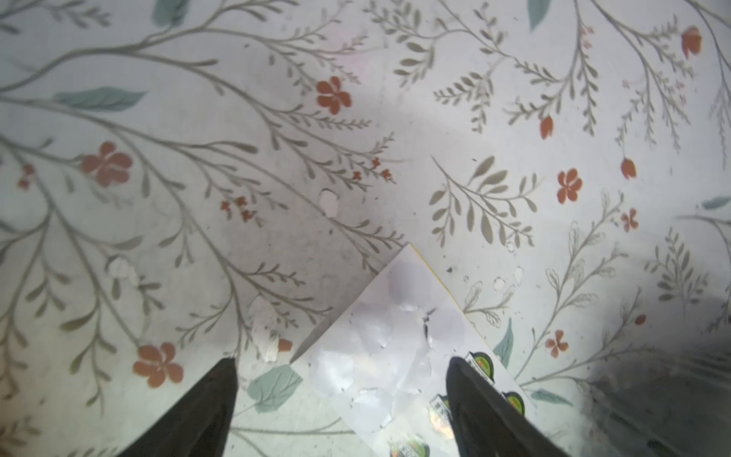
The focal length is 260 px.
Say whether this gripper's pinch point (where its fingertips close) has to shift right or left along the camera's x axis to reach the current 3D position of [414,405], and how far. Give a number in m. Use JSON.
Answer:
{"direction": "right", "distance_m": 0.032}

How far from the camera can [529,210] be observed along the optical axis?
0.13 meters

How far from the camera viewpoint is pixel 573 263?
0.436 ft

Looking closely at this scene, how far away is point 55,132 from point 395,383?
6.61 inches

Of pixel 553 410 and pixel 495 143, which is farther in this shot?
pixel 495 143

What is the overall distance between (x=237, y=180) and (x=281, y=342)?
2.67 inches

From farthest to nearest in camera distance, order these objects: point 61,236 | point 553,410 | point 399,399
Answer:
point 399,399 > point 61,236 > point 553,410

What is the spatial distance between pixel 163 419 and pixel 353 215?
8.6cm

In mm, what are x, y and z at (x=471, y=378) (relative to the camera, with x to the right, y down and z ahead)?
(37, 43, 77)

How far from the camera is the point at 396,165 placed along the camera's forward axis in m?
0.11

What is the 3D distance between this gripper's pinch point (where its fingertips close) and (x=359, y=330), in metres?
0.02

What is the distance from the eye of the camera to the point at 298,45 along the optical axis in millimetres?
104

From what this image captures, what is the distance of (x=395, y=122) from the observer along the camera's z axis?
113 millimetres

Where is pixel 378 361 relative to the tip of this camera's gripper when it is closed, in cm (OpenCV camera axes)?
(1.4, 0.9, 2.4)

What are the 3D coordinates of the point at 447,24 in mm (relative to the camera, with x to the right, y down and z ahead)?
(44, -84, 113)

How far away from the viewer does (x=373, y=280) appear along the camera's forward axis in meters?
0.12

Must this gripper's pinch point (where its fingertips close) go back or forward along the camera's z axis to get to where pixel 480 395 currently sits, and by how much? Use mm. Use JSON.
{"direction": "back", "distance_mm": 24}

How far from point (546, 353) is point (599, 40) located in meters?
0.15

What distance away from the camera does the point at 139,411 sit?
0.344 feet

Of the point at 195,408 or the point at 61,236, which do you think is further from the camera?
the point at 61,236

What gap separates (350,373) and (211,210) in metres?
0.09

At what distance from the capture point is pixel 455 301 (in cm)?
12.3

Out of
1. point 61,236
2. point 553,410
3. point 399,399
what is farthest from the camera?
point 399,399

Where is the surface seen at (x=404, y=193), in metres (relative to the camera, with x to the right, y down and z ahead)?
(0.026, -0.014, 0.116)

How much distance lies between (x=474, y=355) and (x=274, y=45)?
160 millimetres

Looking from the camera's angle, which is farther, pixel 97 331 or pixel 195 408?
pixel 97 331

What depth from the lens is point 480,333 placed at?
12.7cm
